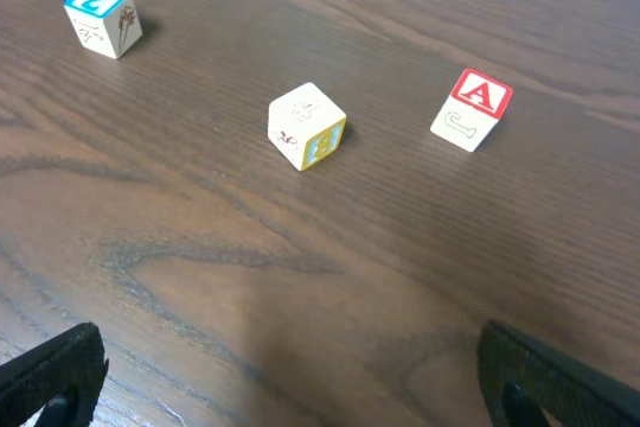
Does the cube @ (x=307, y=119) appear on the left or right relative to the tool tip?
right

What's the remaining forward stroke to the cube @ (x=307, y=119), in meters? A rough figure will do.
0.13 meters

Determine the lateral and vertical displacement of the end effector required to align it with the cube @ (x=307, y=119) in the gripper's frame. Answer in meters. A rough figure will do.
0.01 meters to the right / 0.03 meters up

